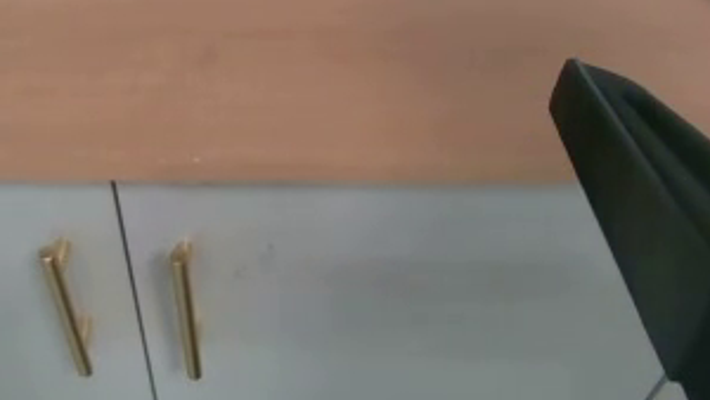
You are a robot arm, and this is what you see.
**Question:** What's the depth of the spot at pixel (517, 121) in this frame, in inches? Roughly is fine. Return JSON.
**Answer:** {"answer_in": 18}

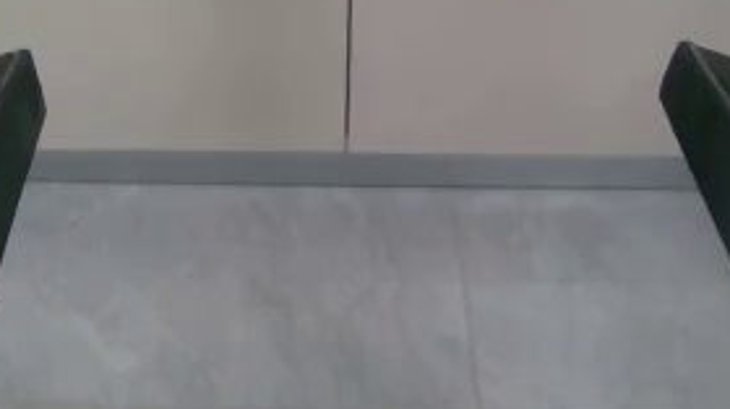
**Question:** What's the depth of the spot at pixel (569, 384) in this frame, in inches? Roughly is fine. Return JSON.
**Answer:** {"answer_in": 34}

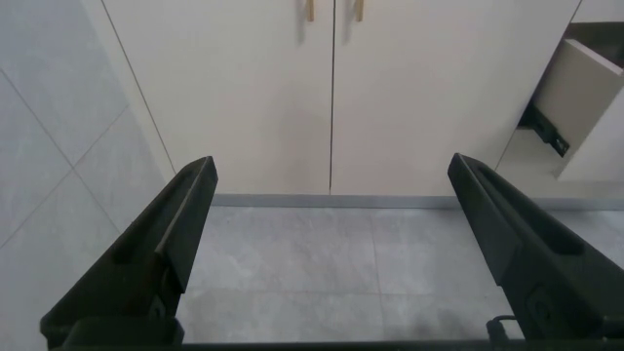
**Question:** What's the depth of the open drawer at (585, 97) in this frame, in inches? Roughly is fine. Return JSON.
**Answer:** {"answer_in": 21}

